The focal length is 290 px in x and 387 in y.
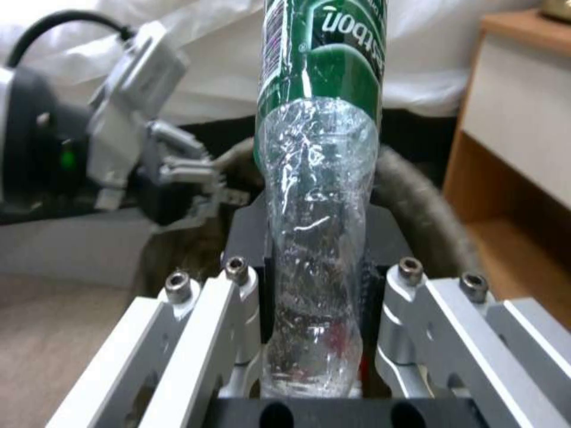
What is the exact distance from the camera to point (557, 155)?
42.1 centimetres

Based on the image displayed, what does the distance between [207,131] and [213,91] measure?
73 millimetres

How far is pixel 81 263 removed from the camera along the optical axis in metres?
0.704

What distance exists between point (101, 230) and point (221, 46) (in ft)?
1.434

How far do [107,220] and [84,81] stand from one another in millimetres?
285

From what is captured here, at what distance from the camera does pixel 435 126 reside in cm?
64.7

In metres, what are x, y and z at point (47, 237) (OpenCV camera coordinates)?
(-0.574, 0.043, 0.685)

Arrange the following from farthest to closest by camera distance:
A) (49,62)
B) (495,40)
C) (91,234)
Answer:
(91,234), (495,40), (49,62)

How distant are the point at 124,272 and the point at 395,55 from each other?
0.725 m

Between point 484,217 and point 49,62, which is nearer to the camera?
point 49,62

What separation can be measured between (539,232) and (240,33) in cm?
74.5

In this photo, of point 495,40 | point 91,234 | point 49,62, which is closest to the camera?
point 49,62

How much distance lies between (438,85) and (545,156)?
0.210 m

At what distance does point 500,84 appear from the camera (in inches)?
19.50

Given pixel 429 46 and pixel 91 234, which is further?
pixel 91 234

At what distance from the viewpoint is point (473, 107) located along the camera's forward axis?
56.1 centimetres

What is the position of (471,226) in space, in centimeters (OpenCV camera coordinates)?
(45.7, 2.4, 70.4)

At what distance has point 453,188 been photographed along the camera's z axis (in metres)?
0.666

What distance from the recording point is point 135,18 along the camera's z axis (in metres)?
0.414

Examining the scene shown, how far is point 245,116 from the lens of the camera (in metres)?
0.551

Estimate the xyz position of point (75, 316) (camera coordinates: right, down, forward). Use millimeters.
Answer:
(-517, 190, 702)

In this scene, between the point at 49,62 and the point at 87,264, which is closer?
the point at 49,62

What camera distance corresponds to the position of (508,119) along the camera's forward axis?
1.606ft
